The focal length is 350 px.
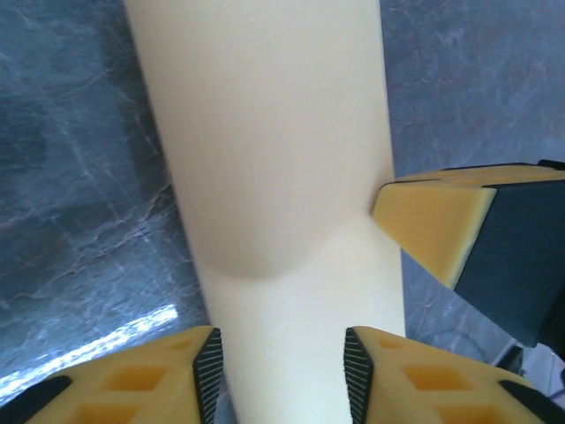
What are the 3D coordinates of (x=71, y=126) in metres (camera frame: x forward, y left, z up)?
(0.100, 0.060, 0.025)

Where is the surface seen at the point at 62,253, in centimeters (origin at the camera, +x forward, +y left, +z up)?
(10.4, 6.5, -1.2)

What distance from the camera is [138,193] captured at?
115 mm

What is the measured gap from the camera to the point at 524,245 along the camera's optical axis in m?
0.11

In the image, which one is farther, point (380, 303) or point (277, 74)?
point (380, 303)

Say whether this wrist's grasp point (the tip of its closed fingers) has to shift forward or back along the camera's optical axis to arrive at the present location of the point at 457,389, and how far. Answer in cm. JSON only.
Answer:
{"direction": "back", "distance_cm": 3.1}

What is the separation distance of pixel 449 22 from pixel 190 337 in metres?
0.24

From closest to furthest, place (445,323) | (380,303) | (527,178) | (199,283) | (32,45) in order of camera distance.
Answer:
(32,45), (527,178), (199,283), (380,303), (445,323)

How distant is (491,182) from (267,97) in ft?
0.26

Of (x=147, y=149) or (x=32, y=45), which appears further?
(x=147, y=149)

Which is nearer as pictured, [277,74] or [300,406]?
[277,74]

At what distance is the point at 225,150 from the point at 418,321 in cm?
21.5

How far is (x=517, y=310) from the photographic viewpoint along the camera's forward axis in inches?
4.39

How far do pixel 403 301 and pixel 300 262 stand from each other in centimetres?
14.1

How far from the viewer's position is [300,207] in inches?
5.06

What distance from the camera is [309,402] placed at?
0.15 meters

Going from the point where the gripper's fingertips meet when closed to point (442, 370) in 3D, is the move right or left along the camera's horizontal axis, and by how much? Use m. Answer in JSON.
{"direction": "right", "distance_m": 0.032}

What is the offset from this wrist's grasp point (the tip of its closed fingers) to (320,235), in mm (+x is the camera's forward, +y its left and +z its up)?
(41, -15, 26)

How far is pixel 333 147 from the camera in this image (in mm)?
129

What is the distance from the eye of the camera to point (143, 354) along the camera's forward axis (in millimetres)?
73

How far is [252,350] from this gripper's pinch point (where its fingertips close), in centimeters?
5.5

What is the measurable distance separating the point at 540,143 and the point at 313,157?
1.238 feet

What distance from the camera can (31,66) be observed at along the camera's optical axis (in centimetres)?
9.2

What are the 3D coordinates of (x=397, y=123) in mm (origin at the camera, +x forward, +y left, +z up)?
(202, -70, 52)

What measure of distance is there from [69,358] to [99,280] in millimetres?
26

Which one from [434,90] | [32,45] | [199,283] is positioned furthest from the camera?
[434,90]

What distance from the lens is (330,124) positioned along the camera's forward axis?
12.7cm
